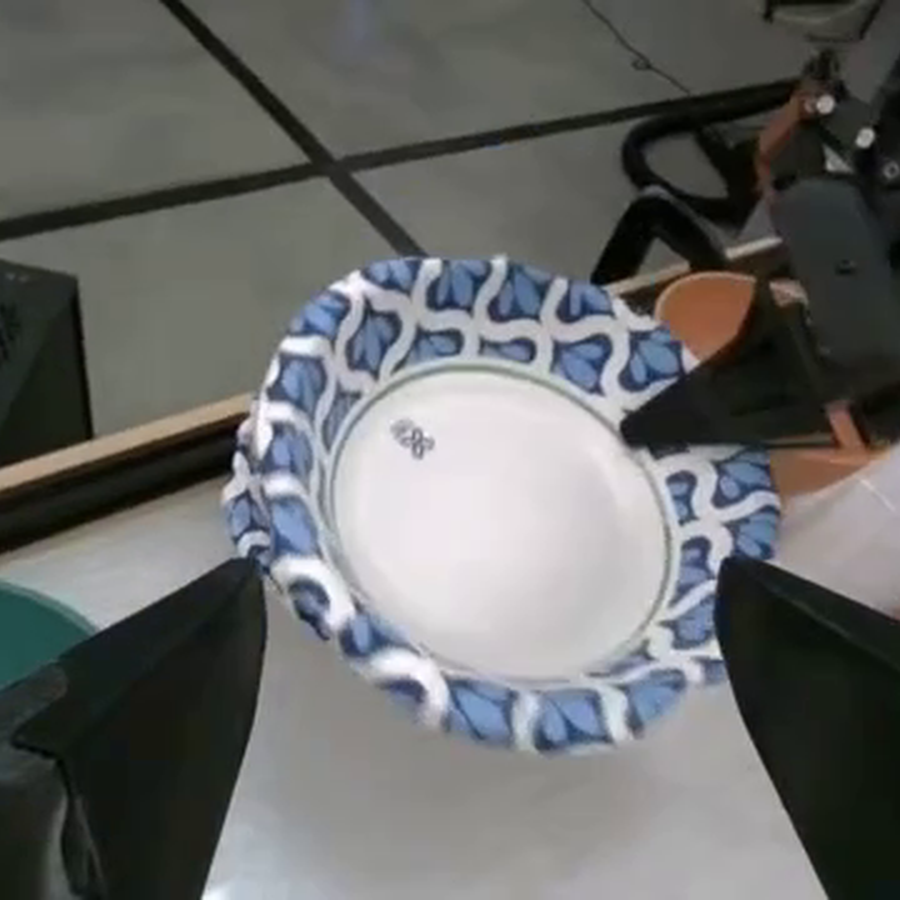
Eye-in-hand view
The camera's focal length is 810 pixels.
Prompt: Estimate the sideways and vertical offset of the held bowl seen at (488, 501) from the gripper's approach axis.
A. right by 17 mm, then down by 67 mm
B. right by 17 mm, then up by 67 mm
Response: A. right by 17 mm, then down by 67 mm

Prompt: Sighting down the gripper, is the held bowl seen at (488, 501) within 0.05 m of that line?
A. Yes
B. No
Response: B. No

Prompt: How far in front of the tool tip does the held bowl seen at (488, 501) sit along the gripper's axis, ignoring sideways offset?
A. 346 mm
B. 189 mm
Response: B. 189 mm

